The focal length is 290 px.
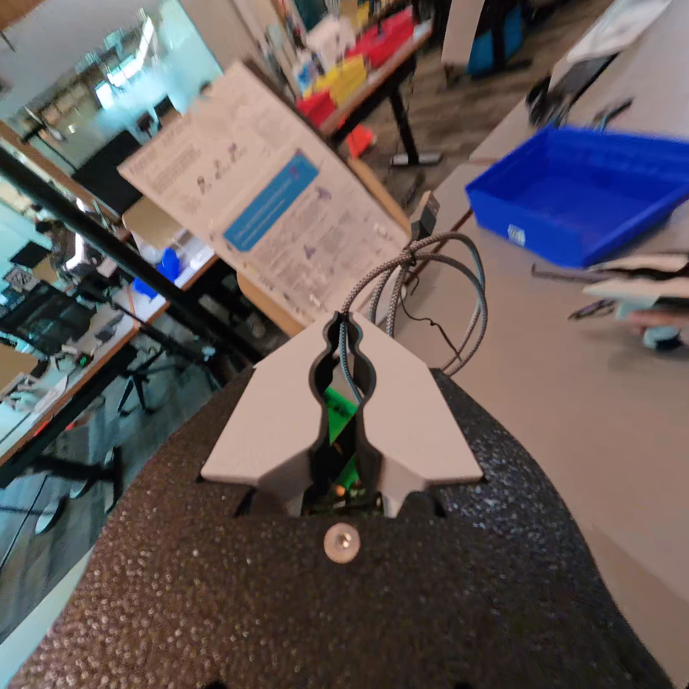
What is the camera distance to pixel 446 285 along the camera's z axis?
64.5cm

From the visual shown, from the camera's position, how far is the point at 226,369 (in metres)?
2.180

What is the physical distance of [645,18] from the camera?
2.728ft

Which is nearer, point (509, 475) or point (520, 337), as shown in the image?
point (509, 475)

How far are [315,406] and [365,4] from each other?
19.139 feet

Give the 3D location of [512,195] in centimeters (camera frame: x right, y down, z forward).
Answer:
(39.6, -35.2, 68.0)

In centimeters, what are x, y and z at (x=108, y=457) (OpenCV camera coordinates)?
(-182.8, 87.3, 224.3)

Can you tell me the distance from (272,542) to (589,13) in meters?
4.292

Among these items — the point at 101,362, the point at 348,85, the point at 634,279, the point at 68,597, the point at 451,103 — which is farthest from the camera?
the point at 451,103

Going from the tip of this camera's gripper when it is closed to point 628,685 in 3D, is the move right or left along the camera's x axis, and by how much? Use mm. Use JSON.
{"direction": "right", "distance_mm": 37}

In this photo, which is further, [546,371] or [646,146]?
[646,146]

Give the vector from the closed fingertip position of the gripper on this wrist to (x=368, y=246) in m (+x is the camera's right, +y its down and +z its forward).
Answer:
(0.047, -0.181, 0.424)

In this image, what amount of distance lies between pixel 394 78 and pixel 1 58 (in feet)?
21.581

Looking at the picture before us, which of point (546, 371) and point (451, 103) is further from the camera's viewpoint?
point (451, 103)

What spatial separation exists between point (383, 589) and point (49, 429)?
2159 millimetres

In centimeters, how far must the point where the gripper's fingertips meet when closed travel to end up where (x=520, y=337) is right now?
46.1

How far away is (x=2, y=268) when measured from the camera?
14.255 ft

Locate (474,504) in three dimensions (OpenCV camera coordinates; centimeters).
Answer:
(2.7, 3.3, 6.0)

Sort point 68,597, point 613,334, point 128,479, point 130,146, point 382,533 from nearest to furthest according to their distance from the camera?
point 382,533 → point 613,334 → point 68,597 → point 130,146 → point 128,479

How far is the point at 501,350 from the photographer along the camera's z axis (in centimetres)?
50.4

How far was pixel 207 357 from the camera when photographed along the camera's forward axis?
223.7cm

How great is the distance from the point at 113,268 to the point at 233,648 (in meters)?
2.734

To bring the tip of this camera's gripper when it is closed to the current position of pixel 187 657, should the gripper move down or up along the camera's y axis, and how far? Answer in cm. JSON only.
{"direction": "down", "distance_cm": 5.6}

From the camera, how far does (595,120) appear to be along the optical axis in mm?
694

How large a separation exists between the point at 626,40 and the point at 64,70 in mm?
7516

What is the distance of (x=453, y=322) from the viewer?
583 mm

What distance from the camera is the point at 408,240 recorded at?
604mm
